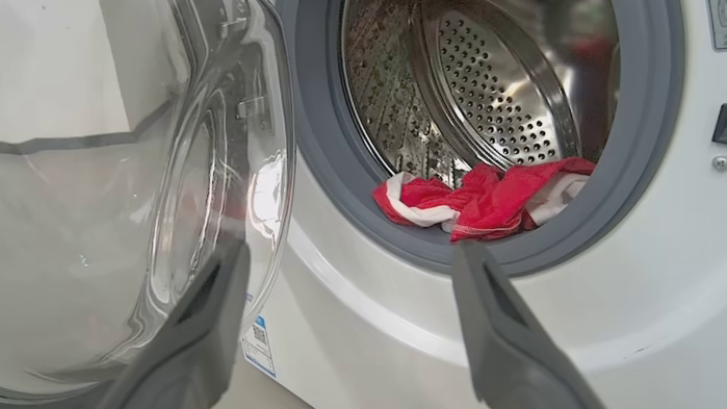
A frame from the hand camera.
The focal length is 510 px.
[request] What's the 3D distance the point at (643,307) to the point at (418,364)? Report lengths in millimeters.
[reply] 217
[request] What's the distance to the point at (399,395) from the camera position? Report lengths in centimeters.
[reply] 54.1
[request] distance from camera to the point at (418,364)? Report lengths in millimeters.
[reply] 498
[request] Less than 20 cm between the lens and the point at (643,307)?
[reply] No.
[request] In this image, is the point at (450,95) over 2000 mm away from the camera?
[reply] No.
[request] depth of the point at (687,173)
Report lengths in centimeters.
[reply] 30.8
